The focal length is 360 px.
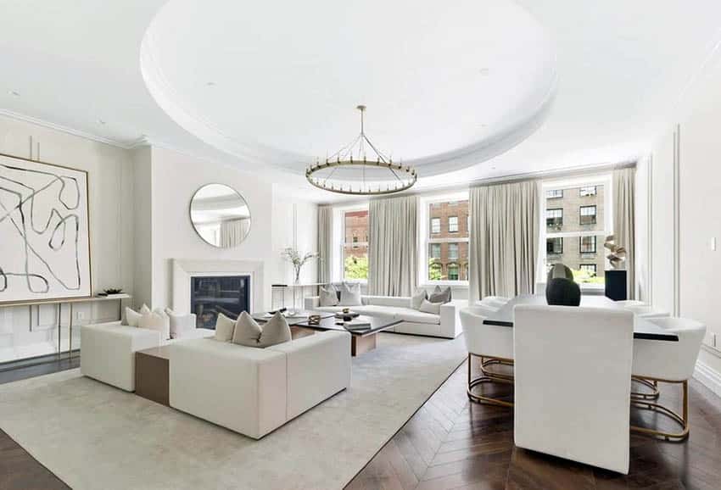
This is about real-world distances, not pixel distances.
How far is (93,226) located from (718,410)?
6.67 metres

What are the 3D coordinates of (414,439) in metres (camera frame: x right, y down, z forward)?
(0.35, 1.26, 2.35)

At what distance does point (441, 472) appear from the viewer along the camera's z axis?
198 centimetres

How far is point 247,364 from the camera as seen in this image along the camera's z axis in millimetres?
2352

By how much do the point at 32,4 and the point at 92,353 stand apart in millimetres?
2853

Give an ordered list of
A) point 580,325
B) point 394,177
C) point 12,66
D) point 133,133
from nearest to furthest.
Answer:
point 580,325, point 12,66, point 133,133, point 394,177

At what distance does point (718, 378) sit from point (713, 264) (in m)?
0.95

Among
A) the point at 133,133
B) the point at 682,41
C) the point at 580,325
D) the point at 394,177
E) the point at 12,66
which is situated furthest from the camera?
the point at 394,177

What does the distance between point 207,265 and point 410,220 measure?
4109mm

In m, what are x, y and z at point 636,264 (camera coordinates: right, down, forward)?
(4.20, 0.29, 5.52)

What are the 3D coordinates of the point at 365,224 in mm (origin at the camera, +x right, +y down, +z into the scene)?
(113, -504, 8789)

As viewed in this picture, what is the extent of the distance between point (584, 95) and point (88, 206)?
583cm

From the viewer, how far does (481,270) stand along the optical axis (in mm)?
6730

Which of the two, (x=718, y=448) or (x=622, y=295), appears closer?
(x=718, y=448)

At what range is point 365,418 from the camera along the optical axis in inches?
105

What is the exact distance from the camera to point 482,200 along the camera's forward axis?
22.3 feet

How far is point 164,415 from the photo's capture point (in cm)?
269

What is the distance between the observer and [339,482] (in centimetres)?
188

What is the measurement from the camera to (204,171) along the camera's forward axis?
5.61 metres

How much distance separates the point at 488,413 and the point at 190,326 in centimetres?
334

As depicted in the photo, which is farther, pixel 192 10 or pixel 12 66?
pixel 12 66

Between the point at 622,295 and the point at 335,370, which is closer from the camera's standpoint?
the point at 335,370

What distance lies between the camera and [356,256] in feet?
29.0
